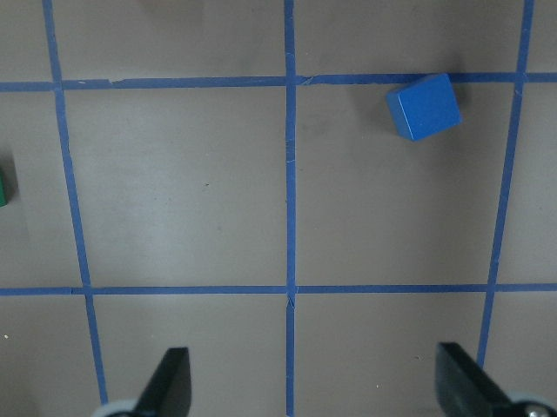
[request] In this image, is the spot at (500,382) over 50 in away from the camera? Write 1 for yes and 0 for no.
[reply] 0
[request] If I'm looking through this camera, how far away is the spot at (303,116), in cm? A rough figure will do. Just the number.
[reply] 43
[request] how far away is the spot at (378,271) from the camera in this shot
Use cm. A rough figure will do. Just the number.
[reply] 48
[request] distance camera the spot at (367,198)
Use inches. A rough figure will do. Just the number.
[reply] 18
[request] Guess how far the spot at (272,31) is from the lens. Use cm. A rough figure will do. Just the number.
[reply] 41
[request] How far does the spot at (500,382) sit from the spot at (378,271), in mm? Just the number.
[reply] 229
